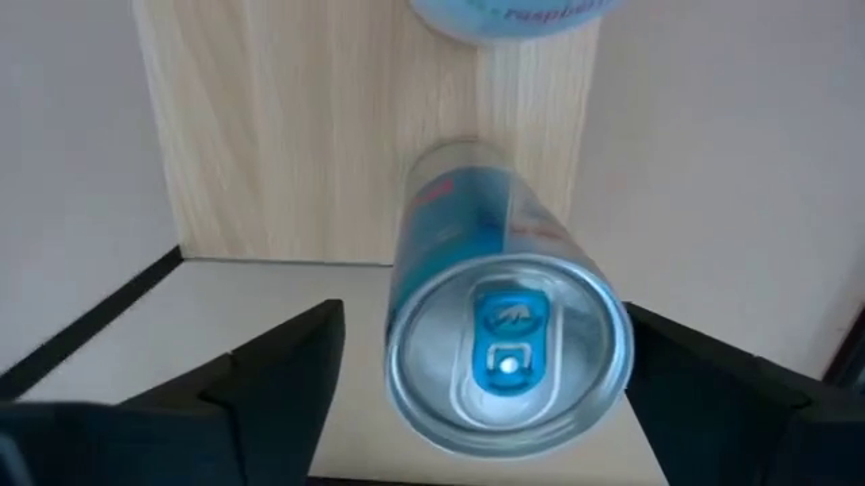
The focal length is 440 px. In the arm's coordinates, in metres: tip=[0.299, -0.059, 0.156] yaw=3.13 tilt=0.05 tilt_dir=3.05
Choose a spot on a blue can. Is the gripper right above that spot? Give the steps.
Blue can: pixel (507, 358)
Spot straight below the gripper: (482, 319)
Gap right in the image ≈ 0.002 m
Gap up in the image ≈ 0.004 m
Image right, in the arm's axes = (cos(yaw), sin(yaw)) = (cos(3.13), sin(3.13)) = (-1.000, 0.012)
Image up, in the arm's axes = (-sin(yaw), cos(yaw)) = (-0.012, -1.000)
Move = gap right * image right + gap up * image up = 0.002 * (-1.000, 0.012) + 0.004 * (-0.012, -1.000) = (-0.002, -0.004) m
New position = tip + move = (0.299, -0.059) + (-0.002, -0.004) = (0.297, -0.063) m
Distance to move = sqrt((-0.002)^2 + (-0.004)^2) = 0.004 m
Lined up (within 0.02 m)? 0.004 < 0.02, so yes
